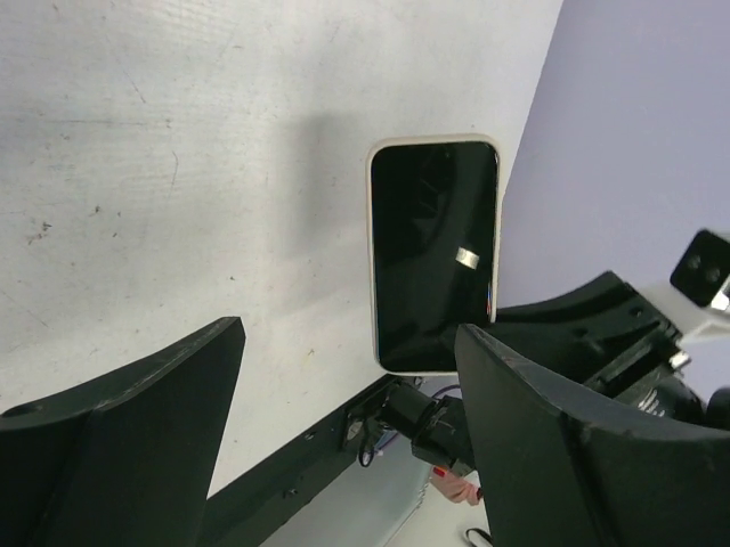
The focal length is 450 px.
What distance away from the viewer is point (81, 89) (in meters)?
0.195

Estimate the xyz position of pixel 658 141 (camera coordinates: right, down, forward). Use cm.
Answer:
(40.9, -18.9, 61.2)

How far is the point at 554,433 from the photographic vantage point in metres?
0.072

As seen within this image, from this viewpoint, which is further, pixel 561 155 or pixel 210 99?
pixel 561 155

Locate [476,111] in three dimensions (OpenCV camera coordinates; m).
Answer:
(0.130, -0.193, 0.513)

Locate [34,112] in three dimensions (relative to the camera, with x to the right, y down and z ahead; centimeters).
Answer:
(-13.7, -6.9, 18.5)

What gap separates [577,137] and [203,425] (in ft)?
2.324

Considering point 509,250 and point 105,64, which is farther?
point 509,250

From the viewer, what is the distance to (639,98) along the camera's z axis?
2.006 ft

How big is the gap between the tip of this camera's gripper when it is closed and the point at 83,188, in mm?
154

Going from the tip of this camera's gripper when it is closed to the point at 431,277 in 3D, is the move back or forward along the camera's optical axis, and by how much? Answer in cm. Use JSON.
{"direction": "forward", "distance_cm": 11.6}

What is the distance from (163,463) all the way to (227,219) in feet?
0.703

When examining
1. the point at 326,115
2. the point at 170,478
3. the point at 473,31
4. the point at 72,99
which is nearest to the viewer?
the point at 170,478

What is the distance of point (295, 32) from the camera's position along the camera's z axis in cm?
27.4

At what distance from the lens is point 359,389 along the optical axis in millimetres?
550

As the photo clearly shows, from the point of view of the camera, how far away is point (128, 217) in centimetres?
23.5

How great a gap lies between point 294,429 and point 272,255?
21.3 centimetres

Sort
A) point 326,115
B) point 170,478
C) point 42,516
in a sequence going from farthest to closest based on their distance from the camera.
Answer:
point 326,115 > point 170,478 > point 42,516

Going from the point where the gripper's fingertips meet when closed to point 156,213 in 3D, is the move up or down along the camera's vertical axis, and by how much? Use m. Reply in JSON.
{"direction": "up", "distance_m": 0.053}

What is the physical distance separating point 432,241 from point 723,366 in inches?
25.06

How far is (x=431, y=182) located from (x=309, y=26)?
13.1 cm

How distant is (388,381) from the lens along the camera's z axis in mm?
606

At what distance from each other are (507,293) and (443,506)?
2.329 metres

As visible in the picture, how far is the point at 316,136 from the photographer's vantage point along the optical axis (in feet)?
1.060

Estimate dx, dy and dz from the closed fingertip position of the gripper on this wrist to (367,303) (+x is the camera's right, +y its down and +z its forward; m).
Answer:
(0.011, 0.010, 0.332)

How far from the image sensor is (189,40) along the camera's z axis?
0.736 ft

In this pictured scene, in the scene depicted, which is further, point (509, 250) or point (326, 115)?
point (509, 250)
